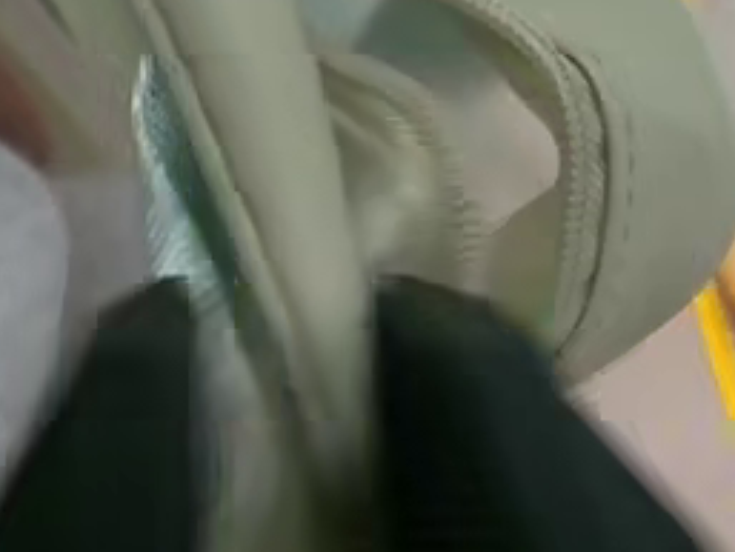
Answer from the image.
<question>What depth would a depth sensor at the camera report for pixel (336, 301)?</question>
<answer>Around 0.09 m.</answer>
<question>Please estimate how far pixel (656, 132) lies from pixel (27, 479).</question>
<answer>Approximately 0.07 m.</answer>
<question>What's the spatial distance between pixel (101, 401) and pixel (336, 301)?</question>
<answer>0.02 m or so.</answer>
